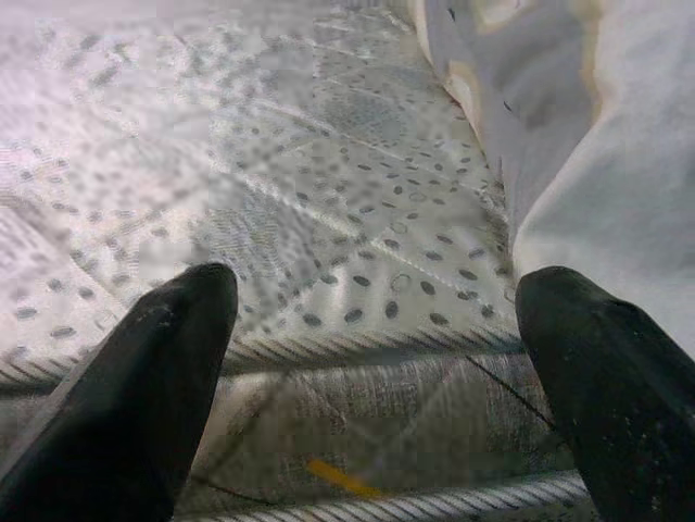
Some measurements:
Is the separation between the spot at x=661, y=253 and the camera under 10 centimetres? Write 1 for yes and 0 for no. Answer: 0
Kindly provide the distance between the spot at x=361, y=319 and the spot at x=661, y=253. Answer: 11.8 centimetres
How far off is the spot at x=329, y=362 from whoever took this picture? Answer: 17.4 centimetres
